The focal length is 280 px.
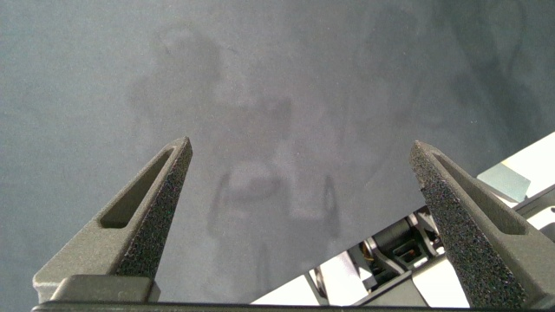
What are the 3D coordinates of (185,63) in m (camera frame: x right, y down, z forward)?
(-0.096, -0.096, 0.291)

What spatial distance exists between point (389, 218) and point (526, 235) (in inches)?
9.26

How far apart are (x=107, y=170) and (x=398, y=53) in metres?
0.333

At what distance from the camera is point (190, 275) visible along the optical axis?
0.280m

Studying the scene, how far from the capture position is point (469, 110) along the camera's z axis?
1.045 feet

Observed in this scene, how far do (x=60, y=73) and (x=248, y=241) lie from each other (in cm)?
25.4

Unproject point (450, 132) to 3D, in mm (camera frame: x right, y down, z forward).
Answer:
(195, -26, 315)

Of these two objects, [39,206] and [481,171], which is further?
[481,171]

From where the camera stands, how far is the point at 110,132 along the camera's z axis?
0.280 meters

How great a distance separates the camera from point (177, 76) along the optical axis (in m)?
0.290

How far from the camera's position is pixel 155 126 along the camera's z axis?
11.22 inches

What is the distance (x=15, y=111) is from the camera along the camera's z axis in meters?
0.274

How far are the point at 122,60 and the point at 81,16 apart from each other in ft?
0.202

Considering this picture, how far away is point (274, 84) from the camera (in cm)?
29.9

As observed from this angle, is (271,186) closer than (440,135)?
Yes

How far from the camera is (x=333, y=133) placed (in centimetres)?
30.2

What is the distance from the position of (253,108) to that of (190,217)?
0.421 feet

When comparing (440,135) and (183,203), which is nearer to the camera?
(183,203)

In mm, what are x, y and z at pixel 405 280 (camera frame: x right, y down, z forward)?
(154, 150, 336)

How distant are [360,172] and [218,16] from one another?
0.736ft

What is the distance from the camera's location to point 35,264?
0.877ft
